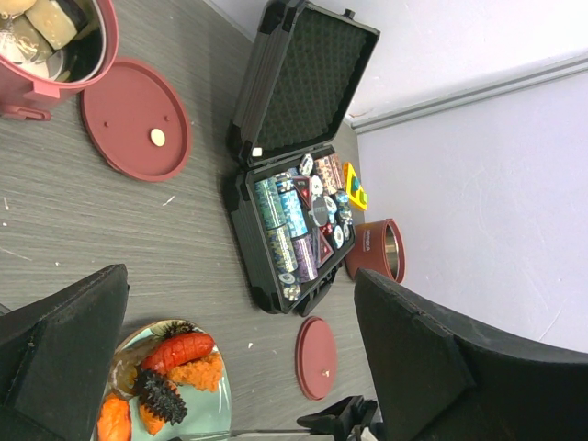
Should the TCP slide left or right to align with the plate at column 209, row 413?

left

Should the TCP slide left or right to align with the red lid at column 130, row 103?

left

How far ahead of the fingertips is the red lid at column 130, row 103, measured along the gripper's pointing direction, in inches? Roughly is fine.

about 12 inches

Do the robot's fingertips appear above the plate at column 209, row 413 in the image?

yes

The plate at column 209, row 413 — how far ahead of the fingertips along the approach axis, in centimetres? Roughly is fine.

about 4 centimetres

